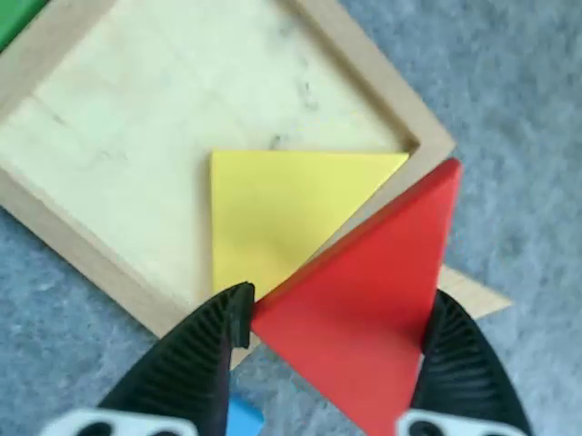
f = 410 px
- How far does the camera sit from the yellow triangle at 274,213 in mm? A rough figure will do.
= 137
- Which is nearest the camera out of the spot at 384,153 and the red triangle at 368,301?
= red triangle at 368,301
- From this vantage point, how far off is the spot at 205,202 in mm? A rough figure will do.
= 140
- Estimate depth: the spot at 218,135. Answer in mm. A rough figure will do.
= 138
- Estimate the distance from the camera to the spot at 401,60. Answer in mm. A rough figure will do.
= 145
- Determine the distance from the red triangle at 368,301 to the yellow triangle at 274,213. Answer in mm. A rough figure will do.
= 47
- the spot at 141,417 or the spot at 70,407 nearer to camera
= spot at 141,417
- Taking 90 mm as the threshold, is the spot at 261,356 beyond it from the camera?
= Yes
